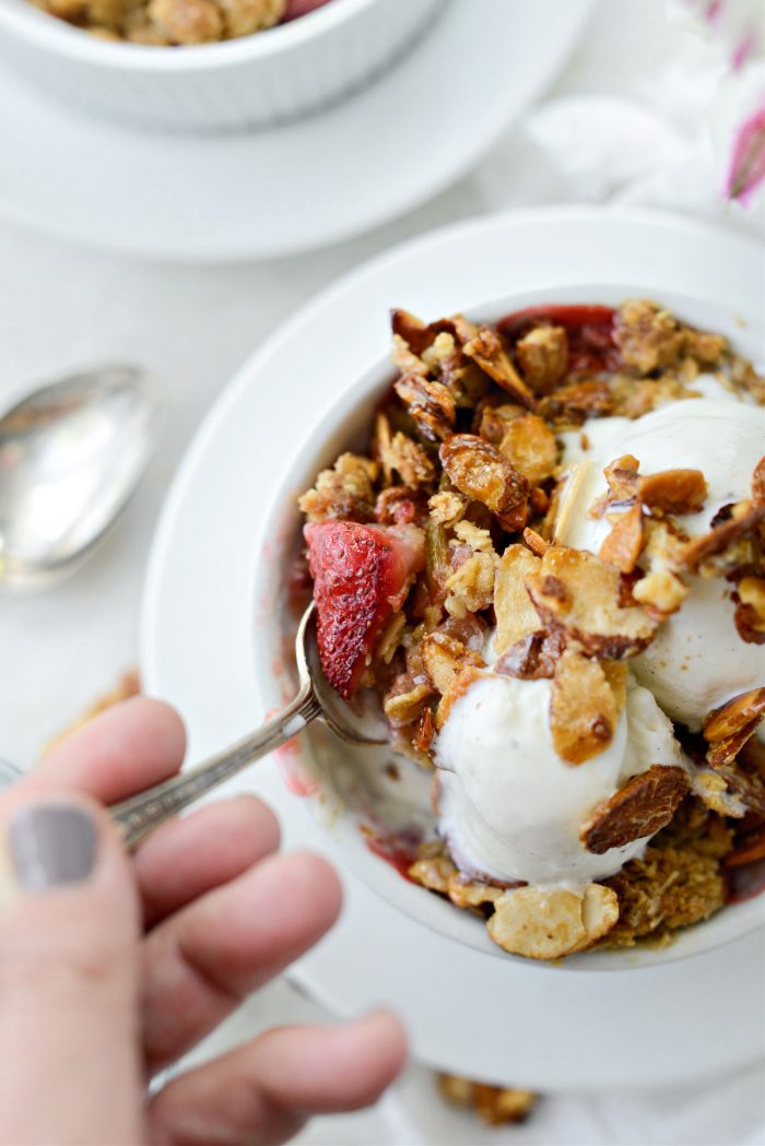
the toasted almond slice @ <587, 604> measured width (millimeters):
13
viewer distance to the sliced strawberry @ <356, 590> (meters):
0.296
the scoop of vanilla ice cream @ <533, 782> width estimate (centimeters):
4.0
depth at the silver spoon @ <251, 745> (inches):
11.5
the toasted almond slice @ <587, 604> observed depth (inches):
11.0
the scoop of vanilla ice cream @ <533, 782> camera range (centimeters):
28.6
